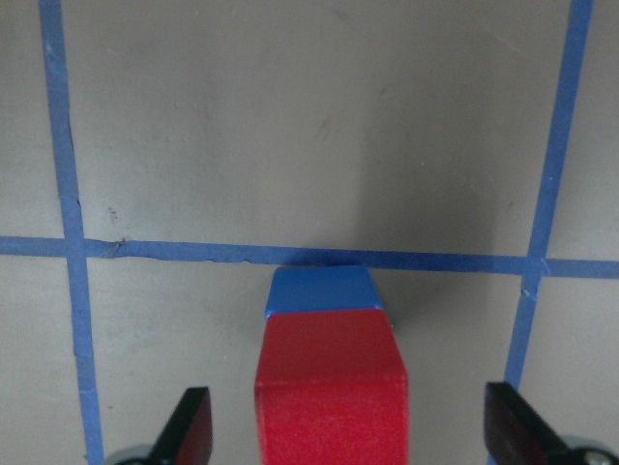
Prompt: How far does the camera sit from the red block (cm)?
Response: The depth is 14.2 cm.

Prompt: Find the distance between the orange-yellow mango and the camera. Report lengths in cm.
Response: I can't spot any orange-yellow mango.

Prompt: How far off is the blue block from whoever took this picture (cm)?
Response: Somewhere near 20.6 cm.

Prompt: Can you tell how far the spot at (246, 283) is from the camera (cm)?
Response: Depth: 23.6 cm.

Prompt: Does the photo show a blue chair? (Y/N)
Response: N

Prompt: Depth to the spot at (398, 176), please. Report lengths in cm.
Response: The camera is 22.1 cm from the spot at (398, 176).

